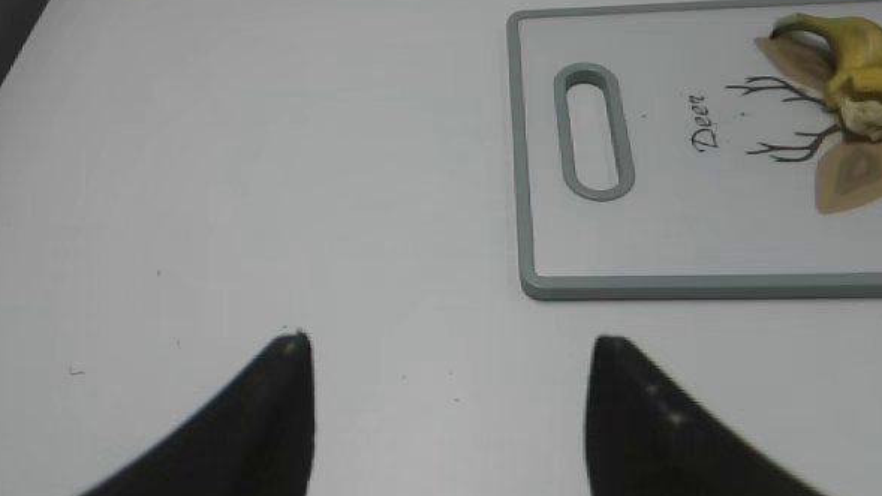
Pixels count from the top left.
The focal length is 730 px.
**What's the lateral misalignment of the grey handle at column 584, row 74 relative to the jaws?
[A] 4 inches left
[B] 4 inches right**
B

**Along the approach direction, how far must the gripper still advance to reach the banana?
[A] 7 inches
[B] 22 inches
[C] 12 inches
[D] 4 inches**
C

**Lateral offset direction of the banana relative to the TCP: left or right?
[A] right
[B] left**
A

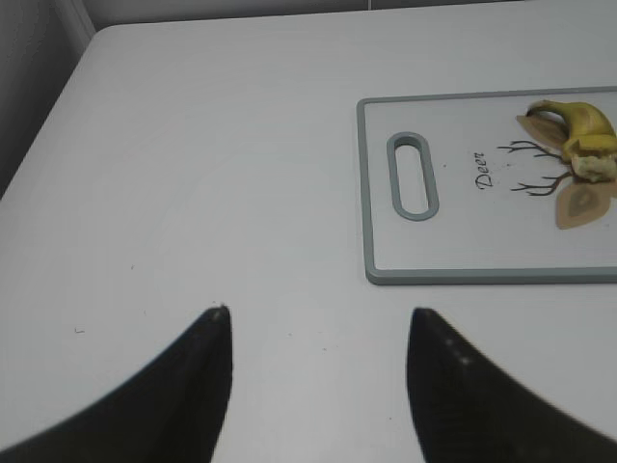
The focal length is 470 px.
**What's the lateral misalignment of the banana relative to the jaws?
[A] 9 inches right
[B] 9 inches left**
A

**Along the approach direction, how far must the gripper still advance to reach the grey handle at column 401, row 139?
[A] 6 inches
[B] 15 inches
[C] 4 inches
[D] 9 inches**
B

**Lateral offset direction of the grey handle relative to the TCP: left or right?
[A] right
[B] left**
A

